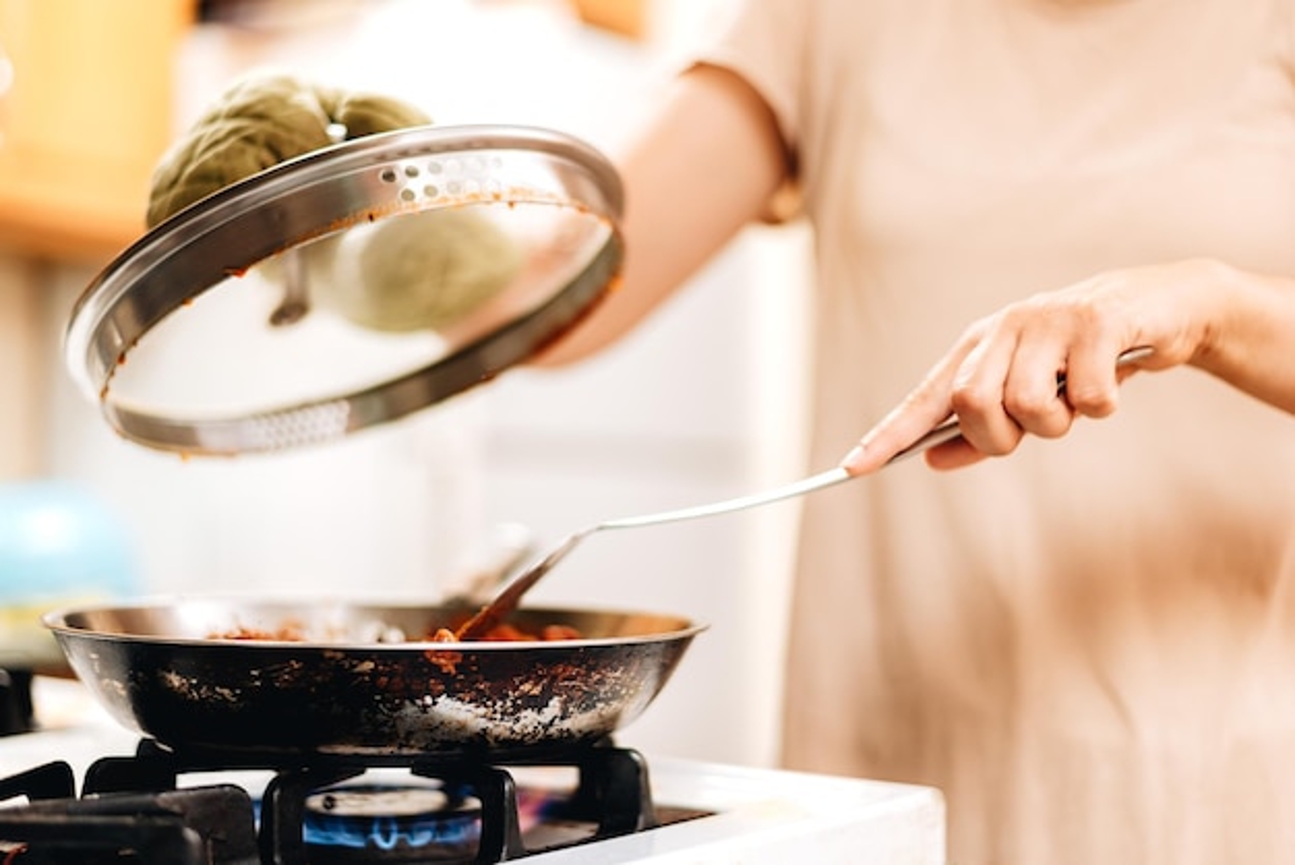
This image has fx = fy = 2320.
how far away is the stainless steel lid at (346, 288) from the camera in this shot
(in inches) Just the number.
40.2
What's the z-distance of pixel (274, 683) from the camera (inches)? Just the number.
33.7
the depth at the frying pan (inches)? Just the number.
33.6
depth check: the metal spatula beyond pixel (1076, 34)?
No
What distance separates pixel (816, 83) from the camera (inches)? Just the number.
49.0
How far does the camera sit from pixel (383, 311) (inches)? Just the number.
41.5
